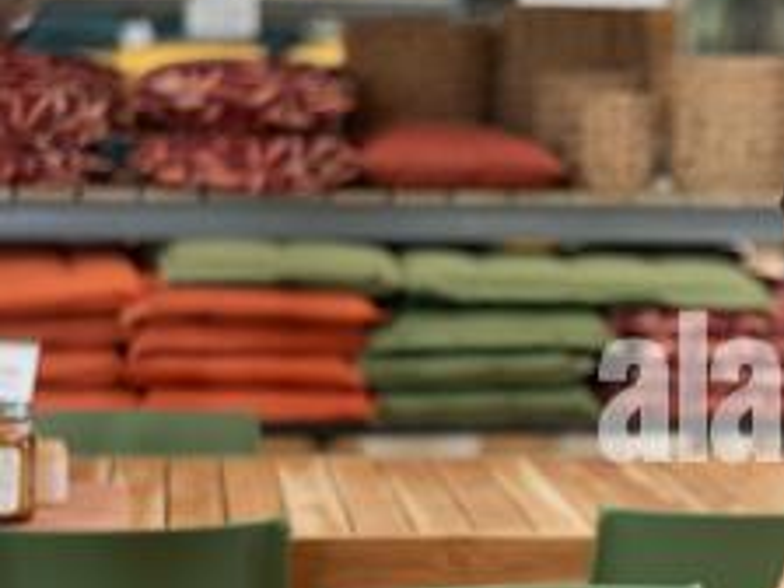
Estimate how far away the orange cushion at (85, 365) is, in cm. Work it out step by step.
Edge pixels: (39, 366), (122, 372)
Physical size ≈ 17.1 cm
Apparent size = √((122 - 39)² + (372 - 366)²) = 83 px
Focal length ≈ 2750 px
Distance from the camera = focal length · physical size / apparent size = 2750 · 17.1 / 83 = 566.6 cm
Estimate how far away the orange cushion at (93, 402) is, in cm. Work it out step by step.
Edge pixels: (34, 401), (137, 399)
Physical size ≈ 21.2 cm
Apparent size = √((137 - 34)² + (401 - 399)²) = 103 px
Distance from the camera = focal length · physical size / apparent size = 2750 · 21.2 / 103 = 566.0 cm
